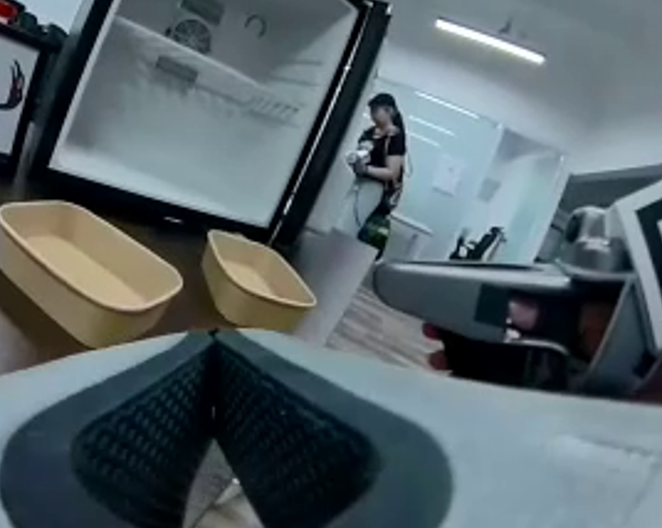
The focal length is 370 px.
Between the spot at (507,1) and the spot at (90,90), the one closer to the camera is the spot at (90,90).
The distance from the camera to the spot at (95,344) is 10.0 inches.
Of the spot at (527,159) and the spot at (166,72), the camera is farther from the spot at (527,159).
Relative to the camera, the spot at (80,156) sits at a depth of 17.7 inches.
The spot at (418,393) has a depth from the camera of 3.2 inches.
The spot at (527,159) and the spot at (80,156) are 238.0 inches apart.
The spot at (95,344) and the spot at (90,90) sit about 19.6 inches from each other.
